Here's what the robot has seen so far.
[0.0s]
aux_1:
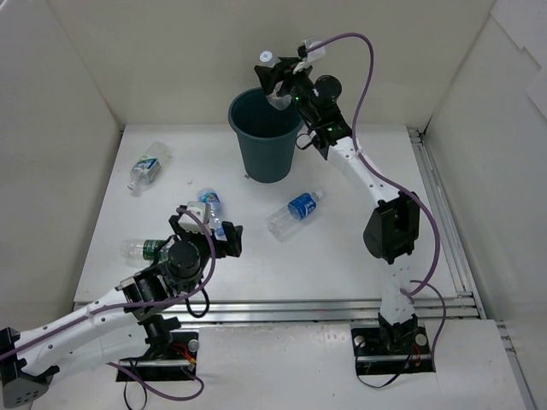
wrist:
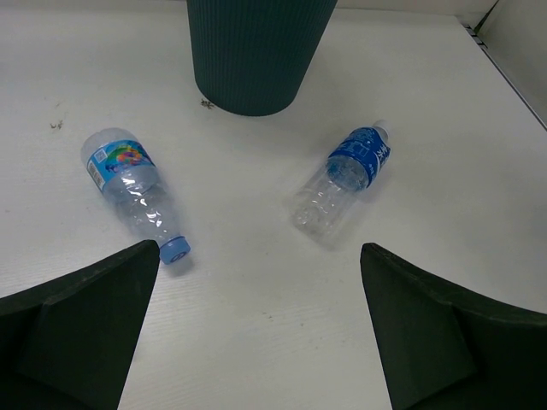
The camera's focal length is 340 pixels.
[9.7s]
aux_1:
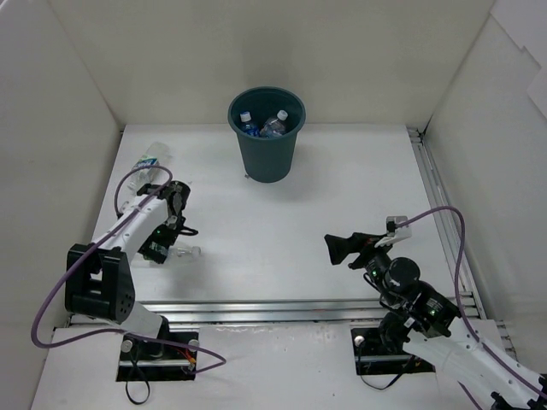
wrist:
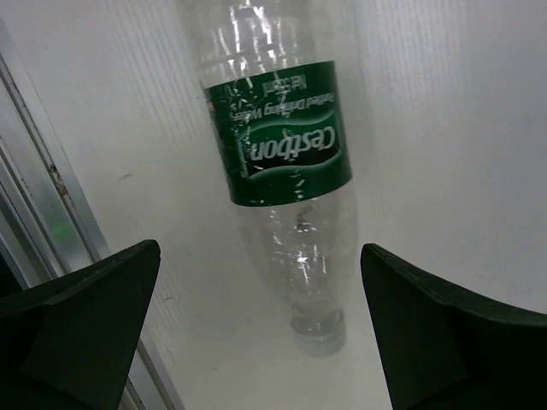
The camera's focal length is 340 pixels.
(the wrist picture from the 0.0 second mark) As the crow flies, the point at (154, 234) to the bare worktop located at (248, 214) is 0.120 meters.
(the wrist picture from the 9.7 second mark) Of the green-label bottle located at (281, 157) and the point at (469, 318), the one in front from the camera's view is the point at (469, 318).
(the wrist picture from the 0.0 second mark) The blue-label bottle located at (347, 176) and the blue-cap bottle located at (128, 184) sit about 0.259 meters from each other.
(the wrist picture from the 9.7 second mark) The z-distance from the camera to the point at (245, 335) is 0.258 meters.
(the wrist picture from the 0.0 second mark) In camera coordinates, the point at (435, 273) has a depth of 0.425 meters.
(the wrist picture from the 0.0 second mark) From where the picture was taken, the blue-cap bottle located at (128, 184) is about 0.346 meters away.
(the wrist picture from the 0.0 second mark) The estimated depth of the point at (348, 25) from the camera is 0.673 meters.
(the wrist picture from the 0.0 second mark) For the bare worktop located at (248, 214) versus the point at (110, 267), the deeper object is the bare worktop located at (248, 214).
